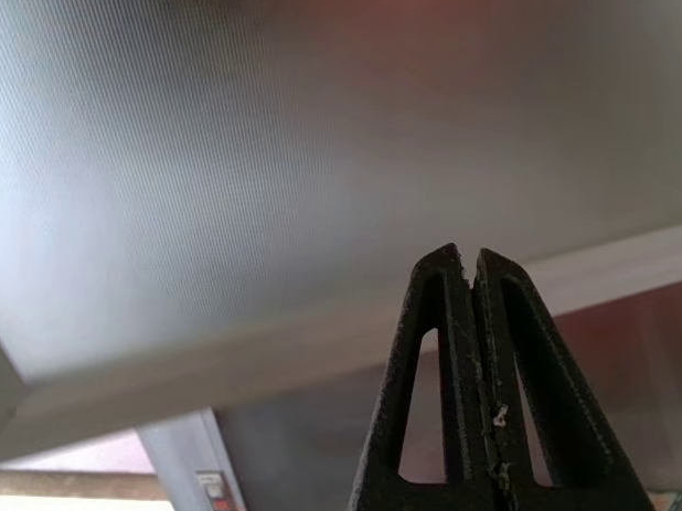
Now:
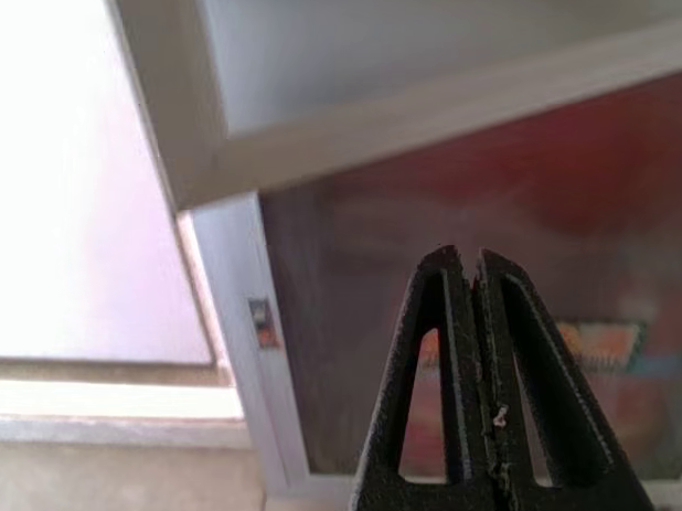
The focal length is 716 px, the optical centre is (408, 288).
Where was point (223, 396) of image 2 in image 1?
hidden
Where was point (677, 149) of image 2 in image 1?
out of view
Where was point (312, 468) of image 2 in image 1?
out of view
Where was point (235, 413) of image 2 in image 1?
out of view
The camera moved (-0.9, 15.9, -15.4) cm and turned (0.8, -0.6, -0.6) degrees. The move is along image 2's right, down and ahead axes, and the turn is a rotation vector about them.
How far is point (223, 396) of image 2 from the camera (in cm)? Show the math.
In image 1: hidden, so can't triangulate
Estimated depth: about 124.7 cm
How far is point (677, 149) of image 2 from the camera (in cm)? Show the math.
In image 1: out of view, so can't triangulate
Estimated depth: about 64.3 cm
